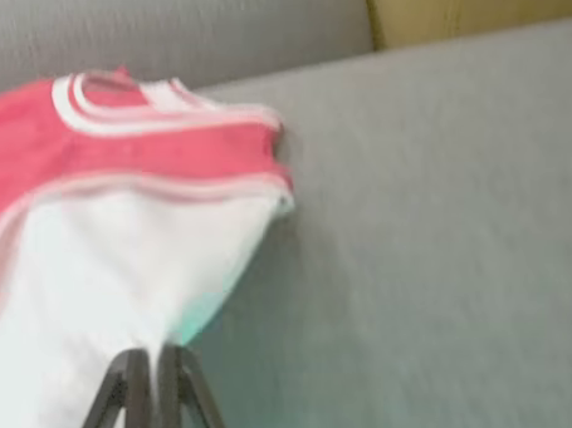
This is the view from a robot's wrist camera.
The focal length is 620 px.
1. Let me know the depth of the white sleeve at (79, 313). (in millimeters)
147 millimeters.
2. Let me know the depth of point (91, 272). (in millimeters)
155 millimeters.
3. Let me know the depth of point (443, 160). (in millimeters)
253 millimeters.
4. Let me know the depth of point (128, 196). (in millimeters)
176 millimeters.
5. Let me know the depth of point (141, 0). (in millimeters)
418 millimeters.
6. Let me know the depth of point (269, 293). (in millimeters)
210 millimeters.
